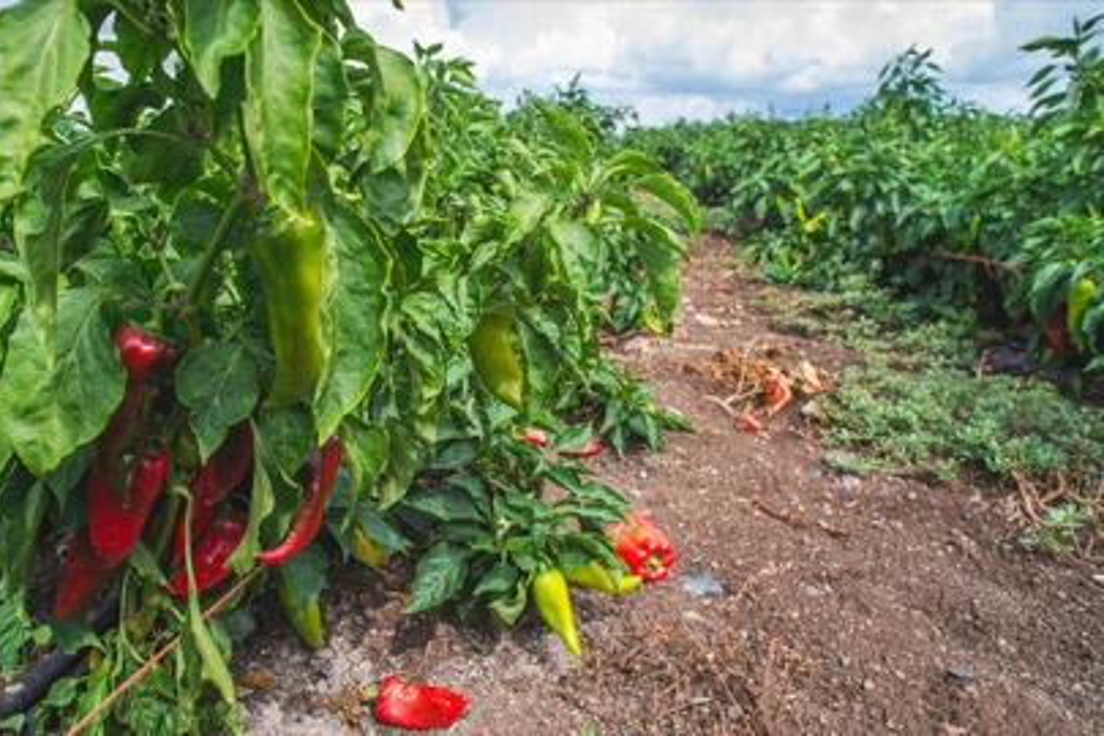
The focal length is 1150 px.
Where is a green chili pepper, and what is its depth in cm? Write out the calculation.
Pixel: (293, 303)
Edge pixels: (290, 216), (295, 402)
Size in pixels = √((295 - 290)² + (402 - 216)²) = 186 px
True size ≈ 12.0 cm
Distance = focal length × true size / size in pixels = 1150 × 12.0 / 186 = 74.2 cm
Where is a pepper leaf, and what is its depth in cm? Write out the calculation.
Pixel: (353, 317)
Edge pixels: (331, 434), (361, 219)
Size in pixels = √((361 - 331)² + (434 - 219)²) = 217 px
True size ≈ 14.0 cm
Distance = focal length × true size / size in pixels = 1150 × 14.0 / 217 = 74.2 cm
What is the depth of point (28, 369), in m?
0.76
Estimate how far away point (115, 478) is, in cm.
90.3
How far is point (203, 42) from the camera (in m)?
0.64
